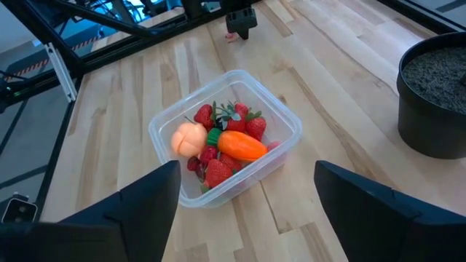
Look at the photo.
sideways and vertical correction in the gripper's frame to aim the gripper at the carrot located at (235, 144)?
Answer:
Aligning the claw with the carrot located at (235, 144) in the gripper's own frame takes 0.7 centimetres left and 7.4 centimetres down.
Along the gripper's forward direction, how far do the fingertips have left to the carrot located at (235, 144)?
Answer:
The fingertips would draw even with the carrot located at (235, 144) after a forward move of 19.8 centimetres.
